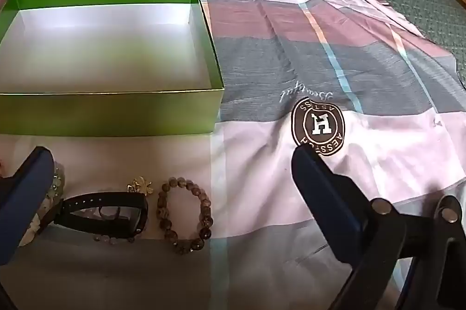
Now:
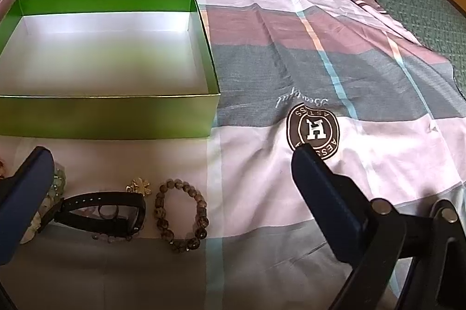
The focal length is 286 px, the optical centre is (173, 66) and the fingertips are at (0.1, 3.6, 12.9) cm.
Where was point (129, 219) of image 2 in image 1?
[131, 220]
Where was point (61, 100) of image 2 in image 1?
[60, 96]
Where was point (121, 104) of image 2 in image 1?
[122, 100]
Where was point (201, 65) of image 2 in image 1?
[203, 59]
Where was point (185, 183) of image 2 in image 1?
[189, 181]
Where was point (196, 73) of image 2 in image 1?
[198, 67]
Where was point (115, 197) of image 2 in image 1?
[117, 197]
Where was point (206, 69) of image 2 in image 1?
[208, 62]
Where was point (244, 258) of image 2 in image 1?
[249, 258]
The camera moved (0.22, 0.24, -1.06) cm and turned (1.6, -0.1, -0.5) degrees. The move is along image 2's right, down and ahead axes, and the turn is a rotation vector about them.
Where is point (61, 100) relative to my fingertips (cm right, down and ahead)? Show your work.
Match in image 1: (60, 96)
Lens distortion: small
Corrected for the turn = (60, 96) rotated by (-1.6, 0.1, 0.5) degrees = (60, 103)
Parallax in y = 103 − 100 = 3 px, too small to triangulate
Depth by eye ≈ 25.0 cm
Right of the camera ≈ -10.5 cm
Down from the camera ≈ 3.1 cm
Offset = (right, down, depth) − fingertips = (-10.5, 3.1, 25.0) − (0.1, 3.6, 12.9) = (-10.6, -0.5, 12.1) cm
Between the fingers? no
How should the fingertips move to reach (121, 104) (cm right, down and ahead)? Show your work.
Match in image 1: (122, 100)
Lens distortion: small
Corrected for the turn = (122, 100) rotated by (-1.6, 0.1, 0.5) degrees = (122, 108)
Parallax in y = 108 − 104 = 4 px, too small to triangulate
Depth by eye ≈ 26.0 cm
Right of the camera = (x − centre x) × depth / focal length = (121 − 173) × 26.0 / 286 = -4.7 cm
Down from the camera = (y − centre y) × depth / focal length = (104 − 66) × 26.0 / 286 = 3.5 cm
Offset = (right, down, depth) − fingertips = (-4.7, 3.5, 26.0) − (0.1, 3.6, 12.9) = (-4.8, -0.1, 13.1) cm
Between the fingers? no
